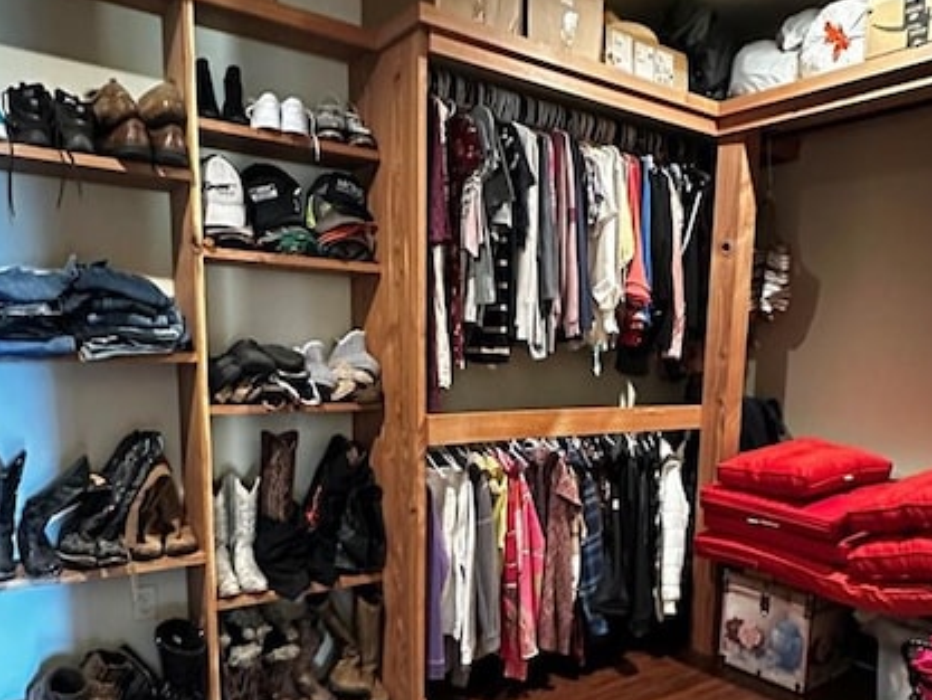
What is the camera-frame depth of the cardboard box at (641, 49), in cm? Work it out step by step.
Opposite edges: (604, 38), (688, 70)
True size across the view ≈ 32.0 cm
Size in the image = √((688 - 604)² + (70 - 38)²) = 90 px
Focal length ≈ 770 px
Depth = focal length × true size / size in the image = 770 × 32.0 / 90 = 273.8 cm
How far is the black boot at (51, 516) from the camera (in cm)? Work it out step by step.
Opposite edges: (81, 456), (37, 579)
True size across the view ≈ 36.1 cm
Size in the image = √((81 - 37)² + (579 - 456)²) = 131 px
Depth = focal length × true size / size in the image = 770 × 36.1 / 131 = 212.2 cm
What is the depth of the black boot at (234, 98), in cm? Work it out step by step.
Opposite edges: (229, 65), (235, 124)
True size across the view ≈ 17.3 cm
Size in the image = √((235 - 229)² + (124 - 65)²) = 59 px
Depth = focal length × true size / size in the image = 770 × 17.3 / 59 = 225.8 cm
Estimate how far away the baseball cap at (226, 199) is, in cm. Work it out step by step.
Opposite edges: (220, 153), (224, 245)
True size across the view ≈ 26.6 cm
Size in the image = √((224 - 220)² + (245 - 153)²) = 92 px
Depth = focal length × true size / size in the image = 770 × 26.6 / 92 = 222.6 cm
